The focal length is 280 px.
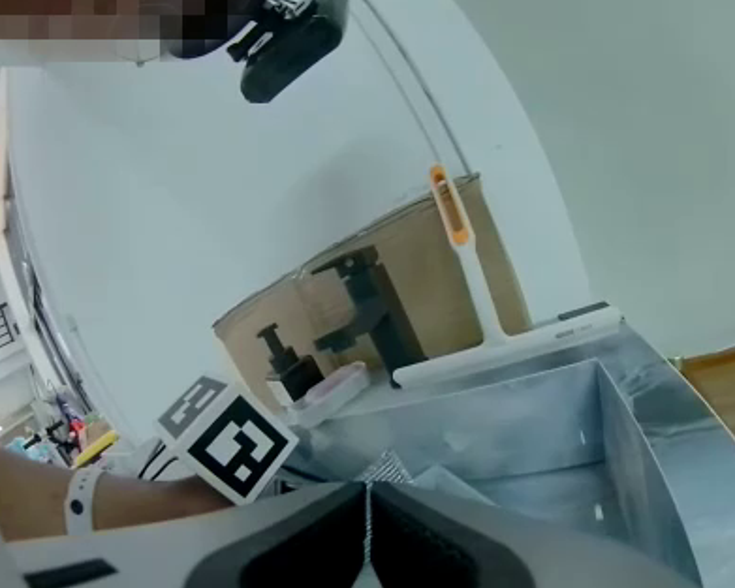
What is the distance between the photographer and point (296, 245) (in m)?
0.490

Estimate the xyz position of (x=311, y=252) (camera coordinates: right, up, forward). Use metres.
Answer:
(-0.094, 0.071, 0.480)

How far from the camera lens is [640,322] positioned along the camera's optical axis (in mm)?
398

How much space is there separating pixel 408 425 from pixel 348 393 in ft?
0.333

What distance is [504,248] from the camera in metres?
0.337

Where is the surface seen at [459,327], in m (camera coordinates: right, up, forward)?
(0.126, -0.044, 0.375)

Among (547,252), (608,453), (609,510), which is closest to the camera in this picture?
(609,510)

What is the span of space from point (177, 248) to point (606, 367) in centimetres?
80.8

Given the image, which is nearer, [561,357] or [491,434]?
[561,357]

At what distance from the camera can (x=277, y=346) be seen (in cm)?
43.2

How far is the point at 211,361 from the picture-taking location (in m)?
0.685

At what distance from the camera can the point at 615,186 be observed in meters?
0.378

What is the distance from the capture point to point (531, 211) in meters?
0.322

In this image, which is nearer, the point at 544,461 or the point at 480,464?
the point at 544,461

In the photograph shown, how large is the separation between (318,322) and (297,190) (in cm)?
22.2

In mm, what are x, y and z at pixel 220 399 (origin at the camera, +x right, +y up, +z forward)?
(-98, -66, 167)

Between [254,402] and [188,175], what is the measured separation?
59.4 centimetres

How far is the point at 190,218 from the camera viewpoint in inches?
23.03

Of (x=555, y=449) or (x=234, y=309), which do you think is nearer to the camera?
(x=555, y=449)

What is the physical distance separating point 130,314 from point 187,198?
561mm

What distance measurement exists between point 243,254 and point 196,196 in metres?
0.184

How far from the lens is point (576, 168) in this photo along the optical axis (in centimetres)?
39.0

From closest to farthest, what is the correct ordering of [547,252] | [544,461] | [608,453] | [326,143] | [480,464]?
[608,453]
[544,461]
[480,464]
[547,252]
[326,143]
